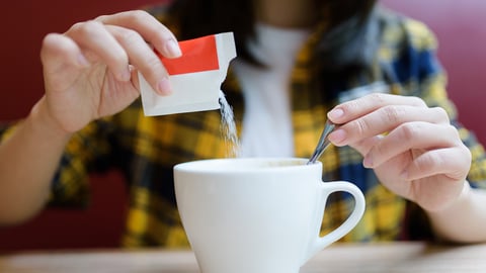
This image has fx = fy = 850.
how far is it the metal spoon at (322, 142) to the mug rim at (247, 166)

About 0.048 m.

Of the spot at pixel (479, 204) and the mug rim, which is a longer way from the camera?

The spot at pixel (479, 204).

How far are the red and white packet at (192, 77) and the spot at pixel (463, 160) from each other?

About 0.177 m.

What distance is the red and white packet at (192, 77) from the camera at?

About 0.503 m.

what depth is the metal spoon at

About 0.516 m.

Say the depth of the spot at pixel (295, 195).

About 0.467 m.

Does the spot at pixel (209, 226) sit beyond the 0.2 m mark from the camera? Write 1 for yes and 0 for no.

1

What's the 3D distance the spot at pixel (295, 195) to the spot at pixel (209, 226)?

About 0.051 m.

